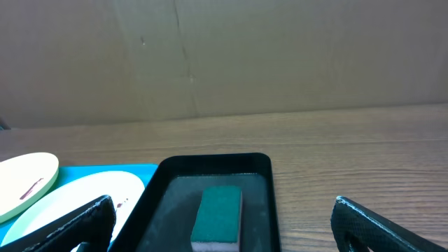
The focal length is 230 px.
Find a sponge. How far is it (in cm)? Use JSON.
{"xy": [215, 234], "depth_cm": 26.1}
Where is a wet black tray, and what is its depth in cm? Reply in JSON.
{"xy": [156, 231], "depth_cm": 31.2}
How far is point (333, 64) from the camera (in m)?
0.54
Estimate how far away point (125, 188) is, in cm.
38.0
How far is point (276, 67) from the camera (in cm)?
55.7
